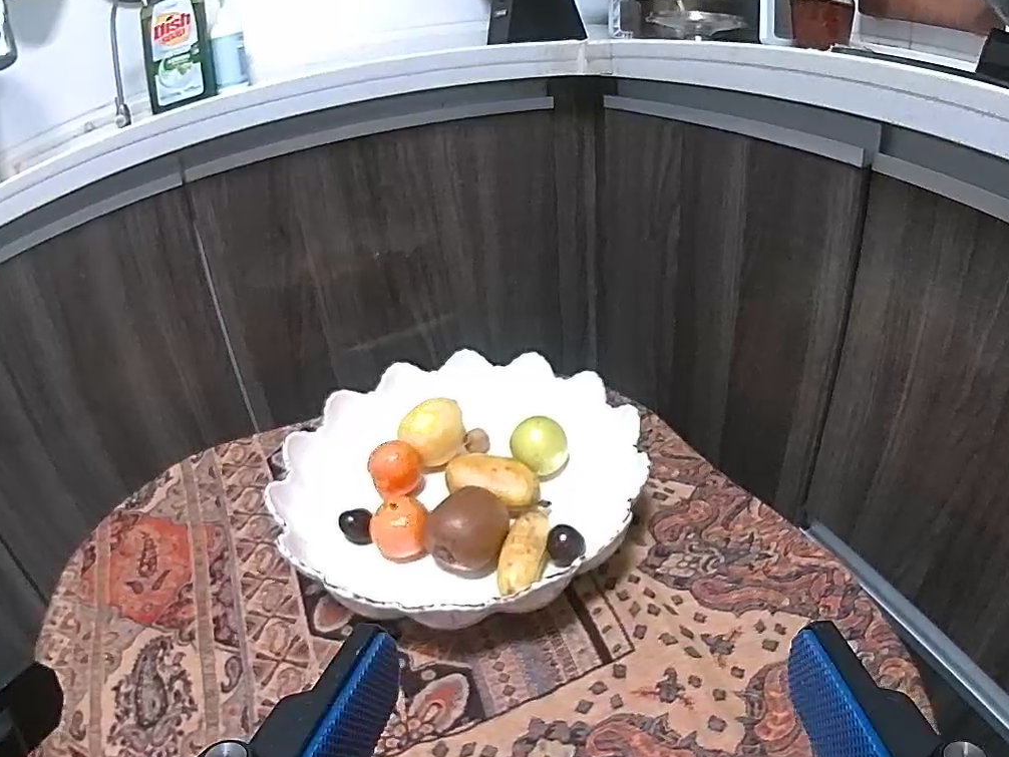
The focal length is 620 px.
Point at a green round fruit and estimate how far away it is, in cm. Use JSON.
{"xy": [536, 439], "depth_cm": 48.6}
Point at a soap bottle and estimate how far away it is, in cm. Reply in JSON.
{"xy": [180, 68], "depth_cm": 65.7}
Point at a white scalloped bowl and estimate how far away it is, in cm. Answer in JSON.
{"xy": [324, 480], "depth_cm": 46.4}
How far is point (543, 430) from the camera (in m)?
0.488
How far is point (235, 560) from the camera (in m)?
0.437
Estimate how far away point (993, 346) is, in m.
0.323
